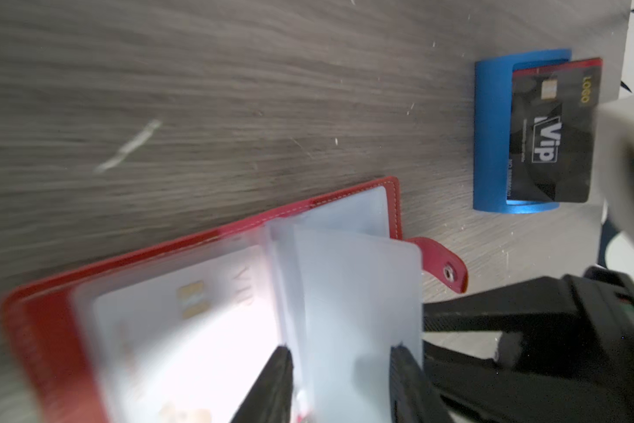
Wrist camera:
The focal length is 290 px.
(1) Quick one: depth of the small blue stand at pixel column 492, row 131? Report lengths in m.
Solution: 0.210 meters
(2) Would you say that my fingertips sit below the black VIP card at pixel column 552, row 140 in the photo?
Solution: yes
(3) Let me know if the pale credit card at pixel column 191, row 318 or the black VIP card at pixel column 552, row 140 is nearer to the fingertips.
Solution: the pale credit card
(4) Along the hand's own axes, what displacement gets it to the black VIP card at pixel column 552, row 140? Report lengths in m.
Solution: 0.152 meters right, 0.033 meters up and 0.135 meters forward
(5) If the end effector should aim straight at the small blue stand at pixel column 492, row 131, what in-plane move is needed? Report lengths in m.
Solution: 0.116 meters right and 0.036 meters up
